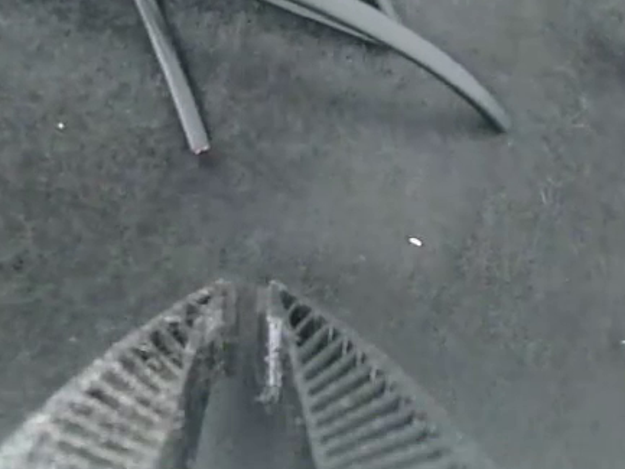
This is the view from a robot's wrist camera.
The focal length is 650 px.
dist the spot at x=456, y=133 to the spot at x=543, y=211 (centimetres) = 2.6
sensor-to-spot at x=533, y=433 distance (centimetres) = 14.5
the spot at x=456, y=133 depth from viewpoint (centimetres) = 14.6
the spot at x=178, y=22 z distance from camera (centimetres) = 13.5
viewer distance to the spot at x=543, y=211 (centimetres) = 14.9
